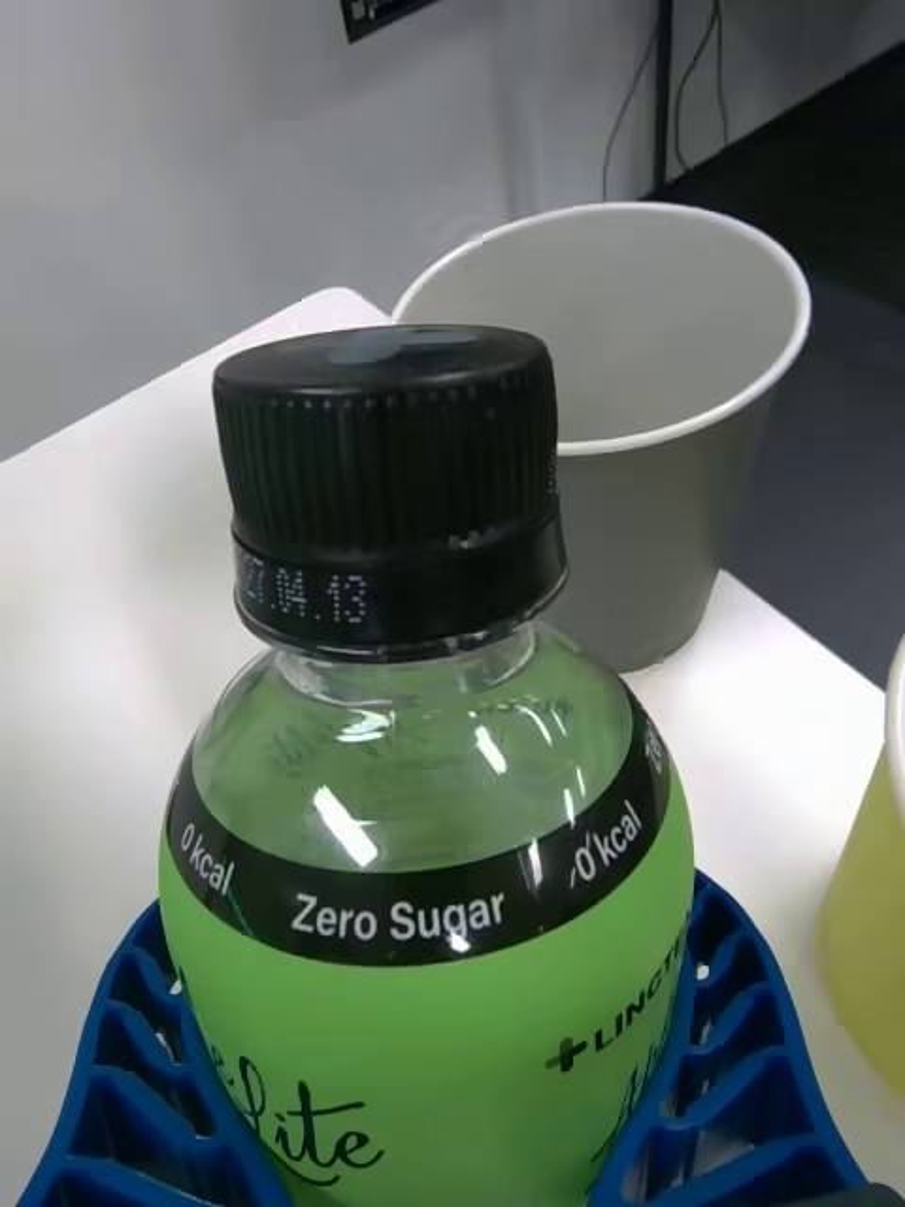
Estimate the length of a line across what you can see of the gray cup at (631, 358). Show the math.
Physical span ≈ 21.3 cm
Opposite edges: (554, 214), (727, 536)
Apparent span = sqrt((727 - 554)^2 + (536 - 214)^2) = 366 px
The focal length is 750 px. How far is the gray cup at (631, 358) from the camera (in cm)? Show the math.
Distance from the camera = focal length * physical span / apparent span = 750 * 21.3 / 366 = 43.6 cm
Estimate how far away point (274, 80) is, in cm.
148.4
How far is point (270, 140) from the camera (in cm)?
154.8
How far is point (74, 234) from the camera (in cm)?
143.5
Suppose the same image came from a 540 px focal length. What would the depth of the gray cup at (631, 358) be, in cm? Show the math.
Distance from the camera = focal length * physical span / apparent span = 540 * 21.3 / 366 = 31.4 cm
